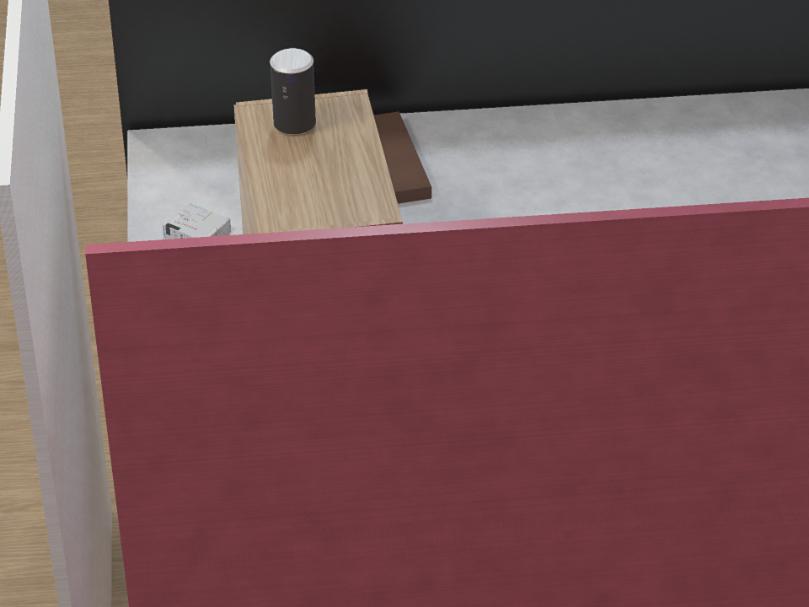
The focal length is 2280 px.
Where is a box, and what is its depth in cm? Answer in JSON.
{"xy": [195, 223], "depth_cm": 379.3}
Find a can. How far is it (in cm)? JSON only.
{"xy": [292, 92], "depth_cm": 347.6}
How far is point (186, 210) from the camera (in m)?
3.822
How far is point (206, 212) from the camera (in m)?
3.818
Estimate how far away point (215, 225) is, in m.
3.789
